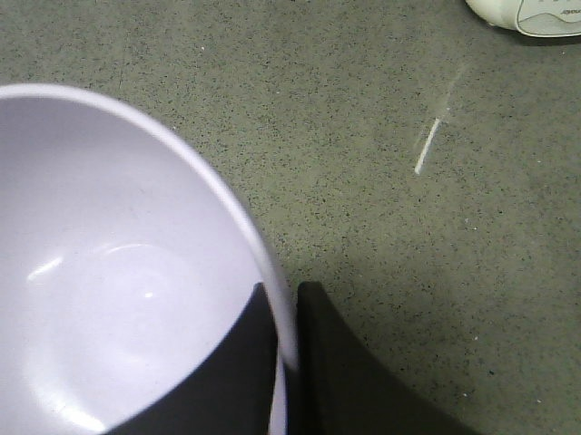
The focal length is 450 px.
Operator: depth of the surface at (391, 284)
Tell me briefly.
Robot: I'd say 0.402 m.
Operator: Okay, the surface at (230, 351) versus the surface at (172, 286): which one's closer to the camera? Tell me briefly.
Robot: The surface at (230, 351) sits closer.
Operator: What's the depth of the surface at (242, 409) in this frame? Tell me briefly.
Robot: That's 0.064 m.
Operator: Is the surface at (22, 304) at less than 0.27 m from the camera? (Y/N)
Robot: Y.
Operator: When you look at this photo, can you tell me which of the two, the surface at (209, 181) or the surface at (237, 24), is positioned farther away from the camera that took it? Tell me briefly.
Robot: The surface at (237, 24), by depth.
